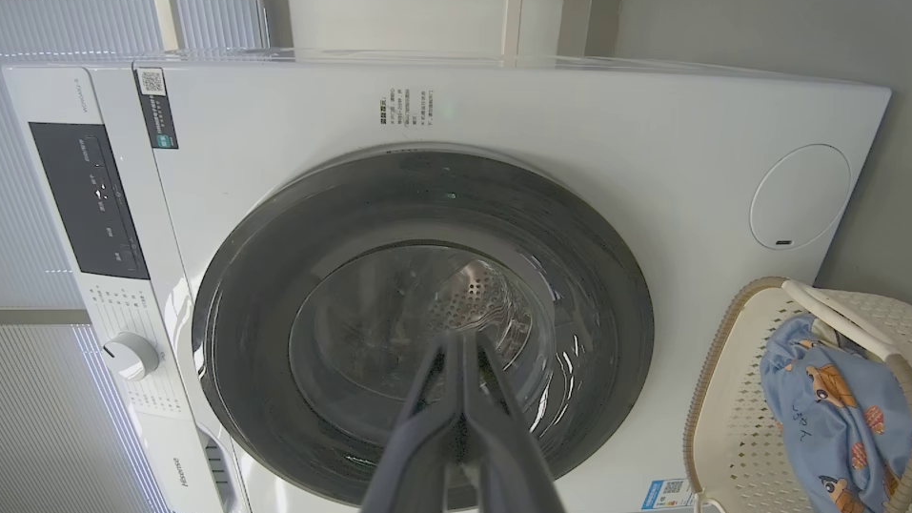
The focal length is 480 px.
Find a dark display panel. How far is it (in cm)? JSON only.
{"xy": [88, 200], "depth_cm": 43.1}
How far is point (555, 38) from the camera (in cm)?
118.8
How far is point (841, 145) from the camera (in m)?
0.433
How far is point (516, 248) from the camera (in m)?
0.442
